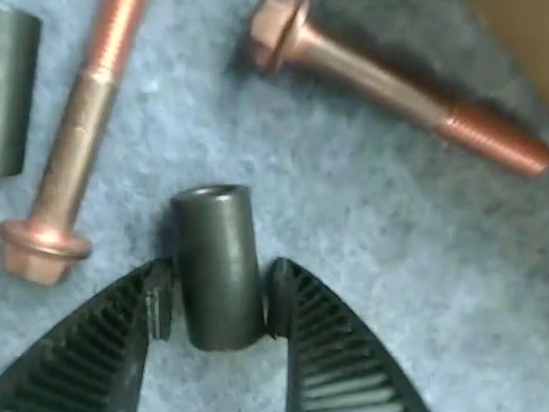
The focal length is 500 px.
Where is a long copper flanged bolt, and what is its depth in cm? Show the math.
Position in the image: (40, 247)
Edges: (26, 279), (141, 16)
Apparent size = √((141 − 26)² + (279 − 16)²) = 287 px
Physical size ≈ 6.1 cm
Distance from the camera = focal length × physical size ÷ apparent size = 500 × 6.1 ÷ 287 = 10.6 cm
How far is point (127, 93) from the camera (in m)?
0.115
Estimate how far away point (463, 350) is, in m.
0.124
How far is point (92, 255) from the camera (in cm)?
12.0
